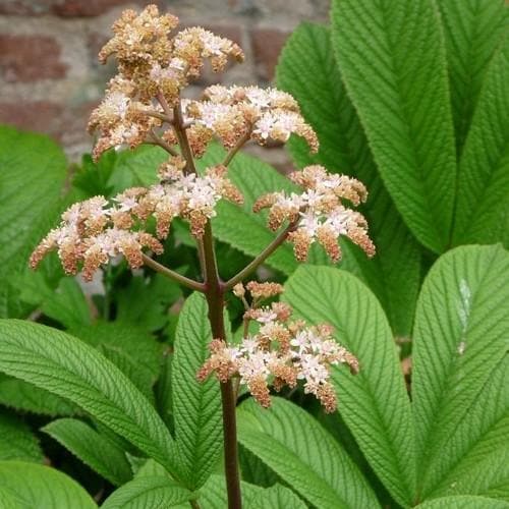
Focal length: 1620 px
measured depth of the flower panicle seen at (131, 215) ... 127 cm.
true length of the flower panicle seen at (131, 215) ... 16 cm.
